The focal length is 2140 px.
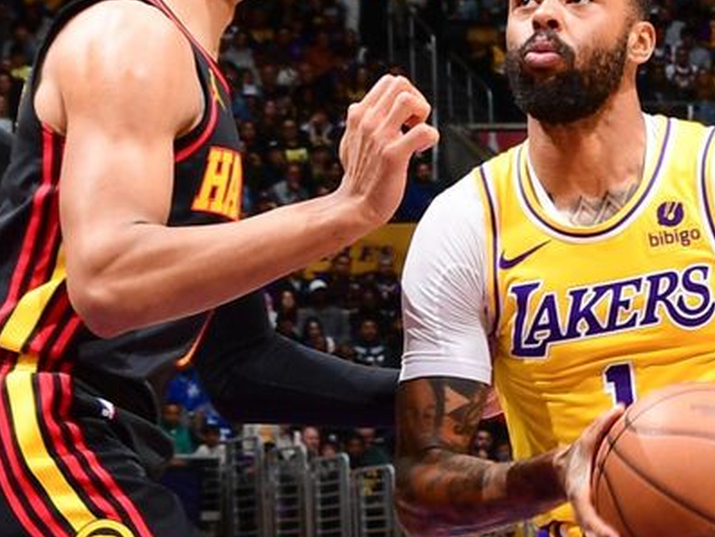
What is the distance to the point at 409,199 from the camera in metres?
20.9

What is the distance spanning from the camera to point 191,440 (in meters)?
16.4

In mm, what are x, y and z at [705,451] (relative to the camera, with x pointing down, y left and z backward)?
(330, -627, -3841)

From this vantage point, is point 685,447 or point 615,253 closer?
point 685,447

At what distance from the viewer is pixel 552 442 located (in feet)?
15.6

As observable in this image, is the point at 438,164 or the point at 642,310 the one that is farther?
the point at 438,164

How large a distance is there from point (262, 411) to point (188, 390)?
1335 cm

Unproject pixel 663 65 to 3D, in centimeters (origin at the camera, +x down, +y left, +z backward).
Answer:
(-231, -349, -2422)

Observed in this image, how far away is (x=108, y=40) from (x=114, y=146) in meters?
0.22

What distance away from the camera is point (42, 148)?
13.0ft

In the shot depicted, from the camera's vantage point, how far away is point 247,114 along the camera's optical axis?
22.5m

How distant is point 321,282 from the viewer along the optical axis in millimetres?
19851

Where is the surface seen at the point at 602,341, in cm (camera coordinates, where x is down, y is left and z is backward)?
(16, -53, -461)

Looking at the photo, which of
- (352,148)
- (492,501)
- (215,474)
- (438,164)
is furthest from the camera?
(438,164)

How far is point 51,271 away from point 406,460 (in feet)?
3.52

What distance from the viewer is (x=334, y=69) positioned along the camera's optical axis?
23.7 meters

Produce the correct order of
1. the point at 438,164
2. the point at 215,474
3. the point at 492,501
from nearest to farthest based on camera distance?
the point at 492,501, the point at 215,474, the point at 438,164

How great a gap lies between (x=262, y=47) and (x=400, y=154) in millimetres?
20677

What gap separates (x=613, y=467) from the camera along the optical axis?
3.90 m

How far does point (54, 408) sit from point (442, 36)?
21.1m

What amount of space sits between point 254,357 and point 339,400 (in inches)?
8.4

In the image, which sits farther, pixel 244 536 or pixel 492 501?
pixel 244 536

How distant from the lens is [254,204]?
20.1 m
